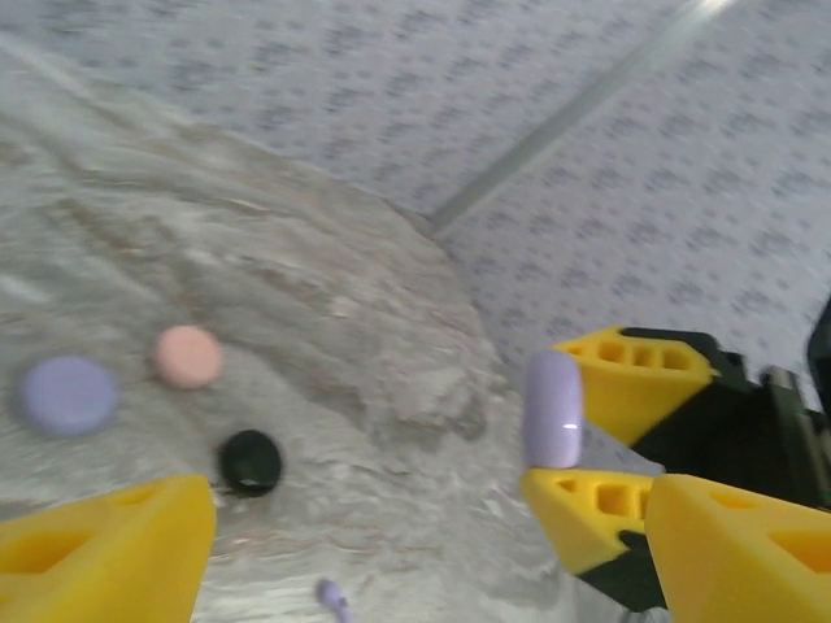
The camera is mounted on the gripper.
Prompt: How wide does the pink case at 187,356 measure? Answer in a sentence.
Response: The span of the pink case at 187,356 from edge to edge is 0.05 m.

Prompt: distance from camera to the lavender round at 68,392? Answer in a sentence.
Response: The range from the camera to the lavender round at 68,392 is 0.30 m.

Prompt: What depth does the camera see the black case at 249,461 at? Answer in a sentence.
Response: Looking through the camera, the black case at 249,461 is about 0.36 m away.

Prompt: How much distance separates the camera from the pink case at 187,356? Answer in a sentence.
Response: Seen from the camera, the pink case at 187,356 lies at a depth of 0.37 m.

